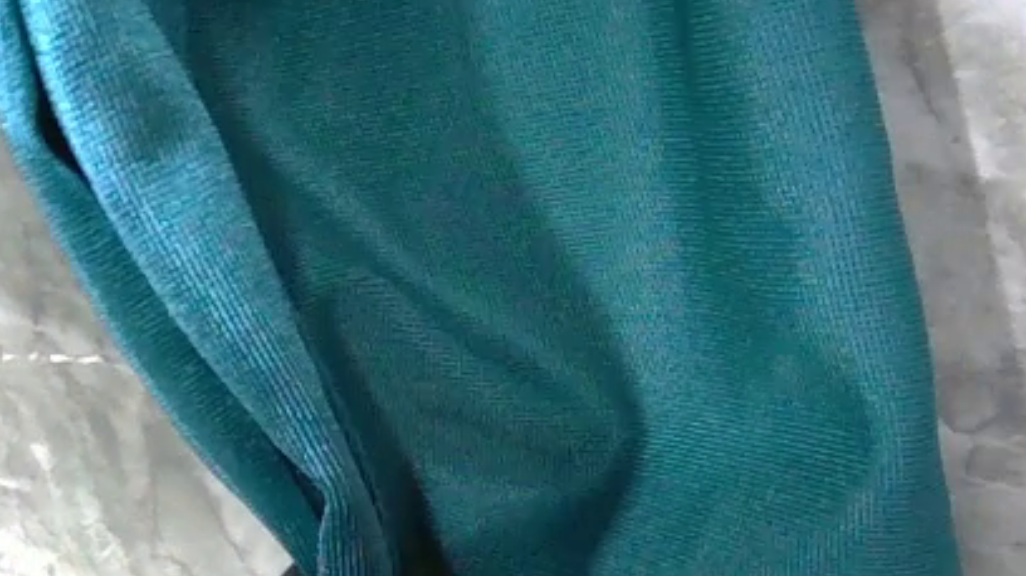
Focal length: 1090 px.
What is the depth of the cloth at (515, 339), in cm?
12.3
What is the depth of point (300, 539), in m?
0.133
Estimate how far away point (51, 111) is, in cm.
12.3
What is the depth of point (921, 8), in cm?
10.7
